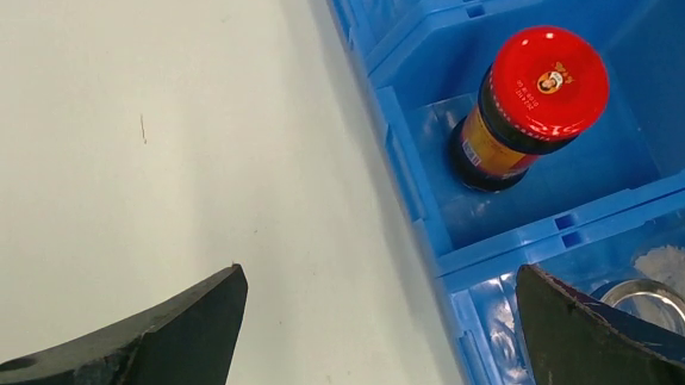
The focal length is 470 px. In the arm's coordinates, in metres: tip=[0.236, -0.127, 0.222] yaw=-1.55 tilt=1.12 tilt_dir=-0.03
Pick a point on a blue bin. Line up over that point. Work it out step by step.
Blue bin: at (405, 171)
Spot straight below the gripper: (359, 310)
Error right in the image ~ 0.031 m
Error up in the image ~ 0.094 m
Image right, in the arm's axes = (cos(yaw), sin(yaw)) = (cos(-1.55), sin(-1.55)) = (0.021, -1.000)
Image up, in the arm's axes = (-sin(yaw), cos(yaw)) = (1.000, 0.021)
Move = error right * image right + error up * image up = 0.031 * (0.021, -1.000) + 0.094 * (1.000, 0.021) = (0.095, -0.029) m
Goal = tip + move = (0.236, -0.127) + (0.095, -0.029) = (0.331, -0.156) m
Length of the move = sqrt(0.095**2 + (-0.029)**2) = 0.099 m
Lined up already (within 0.02 m)? 0.099 >= 0.02, so no
